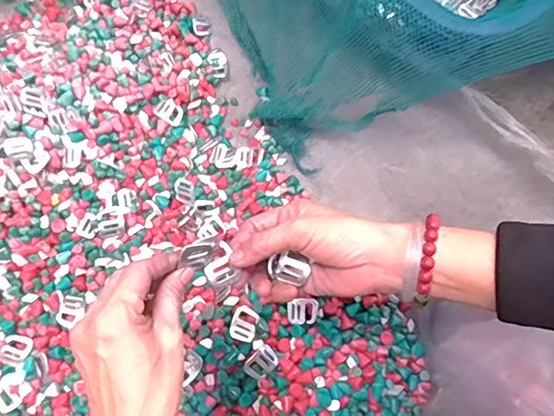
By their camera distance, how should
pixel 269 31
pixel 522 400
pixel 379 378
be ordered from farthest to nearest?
pixel 269 31 > pixel 379 378 > pixel 522 400

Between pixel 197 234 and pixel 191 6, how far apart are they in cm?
31.3

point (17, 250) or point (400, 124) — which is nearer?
point (17, 250)

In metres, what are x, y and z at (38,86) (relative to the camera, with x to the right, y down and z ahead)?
(-0.259, -0.132, 0.535)

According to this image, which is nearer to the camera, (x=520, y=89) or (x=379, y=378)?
(x=379, y=378)

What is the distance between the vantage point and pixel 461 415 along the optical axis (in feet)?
1.45

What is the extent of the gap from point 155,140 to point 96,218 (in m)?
0.11

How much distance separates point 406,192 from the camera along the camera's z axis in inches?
22.84

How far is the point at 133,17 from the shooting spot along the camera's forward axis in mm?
623

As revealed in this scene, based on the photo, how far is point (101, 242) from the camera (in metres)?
0.52

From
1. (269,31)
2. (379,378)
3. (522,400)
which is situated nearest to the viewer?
(522,400)

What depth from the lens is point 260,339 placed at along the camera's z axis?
0.49 metres

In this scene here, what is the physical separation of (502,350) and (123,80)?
494 mm

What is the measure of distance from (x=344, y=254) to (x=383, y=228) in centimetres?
3.3

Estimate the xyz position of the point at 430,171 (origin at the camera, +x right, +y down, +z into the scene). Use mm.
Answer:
(183, -43, 591)

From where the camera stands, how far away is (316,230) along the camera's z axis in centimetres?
34.6

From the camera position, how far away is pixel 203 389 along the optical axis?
1.579 ft

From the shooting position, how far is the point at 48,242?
1.696 feet

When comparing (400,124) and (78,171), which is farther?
(400,124)

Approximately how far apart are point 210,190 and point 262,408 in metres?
0.25

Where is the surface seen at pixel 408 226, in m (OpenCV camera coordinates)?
(0.092, 0.013, 0.343)

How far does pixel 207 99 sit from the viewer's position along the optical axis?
2.024 ft

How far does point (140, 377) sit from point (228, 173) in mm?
335
